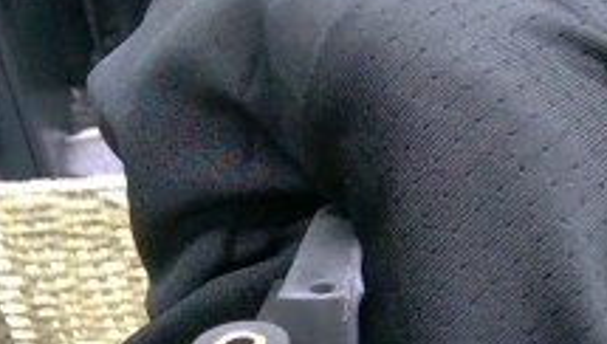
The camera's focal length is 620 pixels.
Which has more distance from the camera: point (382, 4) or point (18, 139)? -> point (18, 139)
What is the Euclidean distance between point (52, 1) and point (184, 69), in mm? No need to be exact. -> 1926
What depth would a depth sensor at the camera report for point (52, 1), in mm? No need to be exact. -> 1866
